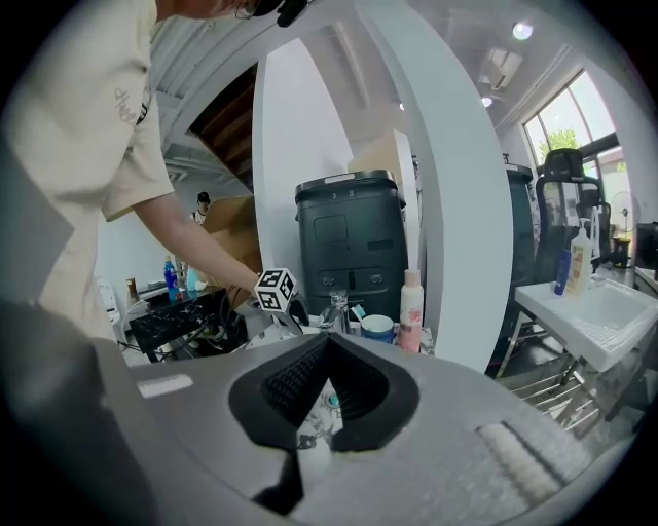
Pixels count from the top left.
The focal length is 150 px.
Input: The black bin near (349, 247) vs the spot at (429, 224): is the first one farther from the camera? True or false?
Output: true
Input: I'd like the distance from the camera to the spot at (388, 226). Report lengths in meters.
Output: 0.653 m
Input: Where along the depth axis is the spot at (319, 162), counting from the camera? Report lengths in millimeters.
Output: 1391 mm
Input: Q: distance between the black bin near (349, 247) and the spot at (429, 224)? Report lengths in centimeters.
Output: 34.0 cm
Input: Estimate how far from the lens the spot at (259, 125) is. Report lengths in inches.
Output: 28.5 in
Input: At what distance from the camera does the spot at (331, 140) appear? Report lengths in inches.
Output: 69.3 in
